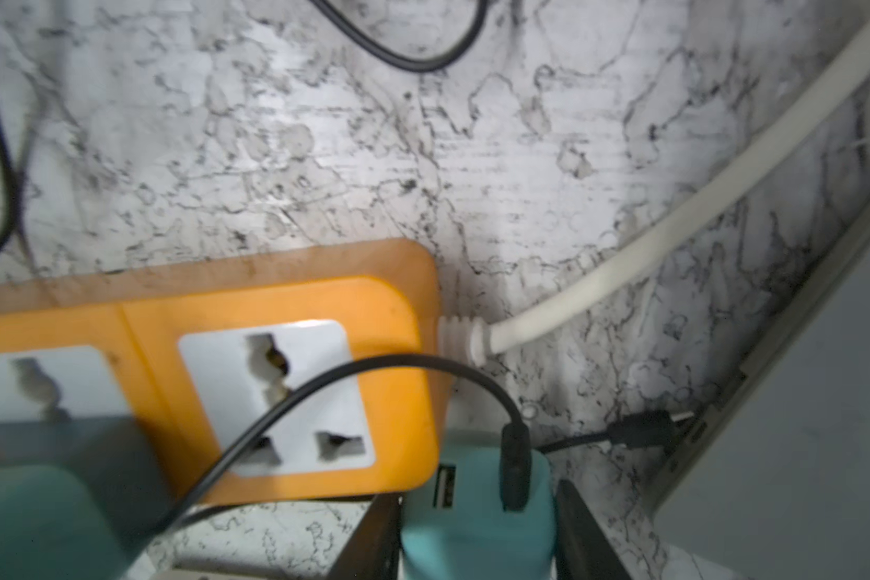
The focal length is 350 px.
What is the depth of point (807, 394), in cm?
9.6
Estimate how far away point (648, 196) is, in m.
0.09
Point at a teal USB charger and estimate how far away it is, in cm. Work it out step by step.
Position in the image: (478, 552)
Opposite edges: (401, 531), (555, 542)
Size in the image = sqrt((555 - 401)^2 + (542 - 531)^2) = 154 px
Real size ≈ 3.7 cm
Distance from the camera = focal length * real size / size in the image = 350 * 3.7 / 154 = 8.4 cm
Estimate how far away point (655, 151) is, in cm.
8.7
